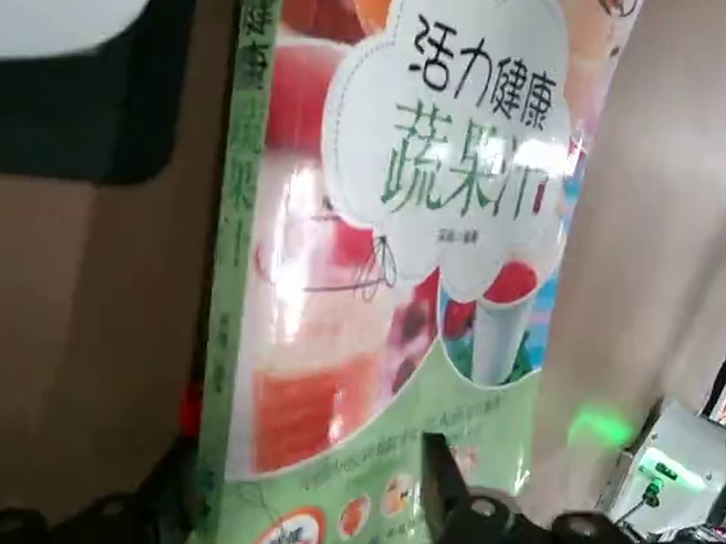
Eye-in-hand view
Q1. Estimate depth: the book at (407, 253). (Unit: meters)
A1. 0.154 meters.

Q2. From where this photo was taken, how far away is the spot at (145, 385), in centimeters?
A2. 12.9 centimeters.

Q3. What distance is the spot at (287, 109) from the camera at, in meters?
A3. 0.111 meters.

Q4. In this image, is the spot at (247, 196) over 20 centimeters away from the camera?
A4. No.

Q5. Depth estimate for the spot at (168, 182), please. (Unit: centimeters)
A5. 11.4 centimeters.

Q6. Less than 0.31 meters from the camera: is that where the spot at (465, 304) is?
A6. Yes.

